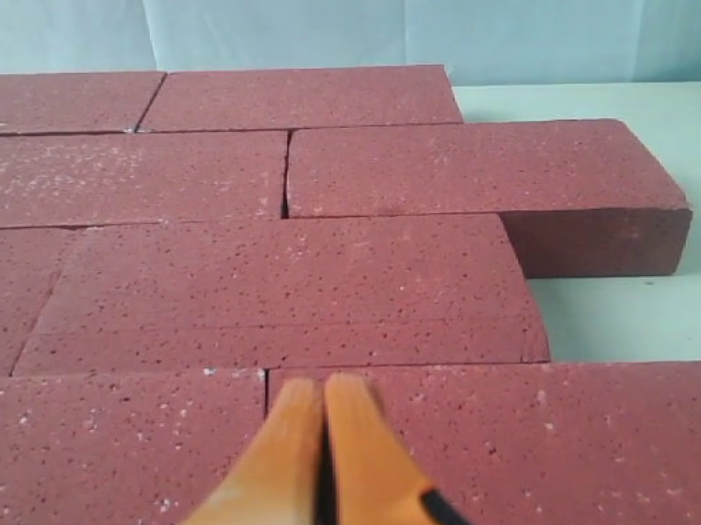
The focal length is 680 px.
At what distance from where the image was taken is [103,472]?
0.834 ft

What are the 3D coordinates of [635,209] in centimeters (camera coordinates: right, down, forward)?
(16.4, -3.1, 39.7)

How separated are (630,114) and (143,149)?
1.392ft

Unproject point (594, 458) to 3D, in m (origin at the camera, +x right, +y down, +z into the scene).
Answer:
(0.091, 0.073, 0.260)

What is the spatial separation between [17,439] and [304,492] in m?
0.228

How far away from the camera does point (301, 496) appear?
80 mm

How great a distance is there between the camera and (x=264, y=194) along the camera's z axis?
415 mm

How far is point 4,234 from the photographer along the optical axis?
383 mm

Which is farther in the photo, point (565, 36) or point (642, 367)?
point (565, 36)

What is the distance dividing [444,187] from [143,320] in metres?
0.198

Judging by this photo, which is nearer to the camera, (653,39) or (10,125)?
(10,125)

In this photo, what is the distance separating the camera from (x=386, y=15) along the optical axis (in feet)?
2.178

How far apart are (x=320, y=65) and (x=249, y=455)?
648 millimetres

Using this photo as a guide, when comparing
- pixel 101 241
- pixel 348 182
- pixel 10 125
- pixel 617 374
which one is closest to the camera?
pixel 617 374

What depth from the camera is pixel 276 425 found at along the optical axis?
9.7 centimetres

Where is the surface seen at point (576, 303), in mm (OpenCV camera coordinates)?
(134, 24, 408)

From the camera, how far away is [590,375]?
0.292 m

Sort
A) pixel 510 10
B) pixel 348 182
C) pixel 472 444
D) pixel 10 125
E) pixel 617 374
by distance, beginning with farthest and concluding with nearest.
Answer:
1. pixel 510 10
2. pixel 10 125
3. pixel 348 182
4. pixel 617 374
5. pixel 472 444

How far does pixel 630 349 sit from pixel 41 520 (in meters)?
0.298

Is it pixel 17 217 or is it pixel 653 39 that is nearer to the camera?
pixel 17 217

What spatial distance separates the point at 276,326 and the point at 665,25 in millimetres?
548

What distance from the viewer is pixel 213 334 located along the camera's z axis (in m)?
0.314

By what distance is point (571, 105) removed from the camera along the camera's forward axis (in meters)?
0.637
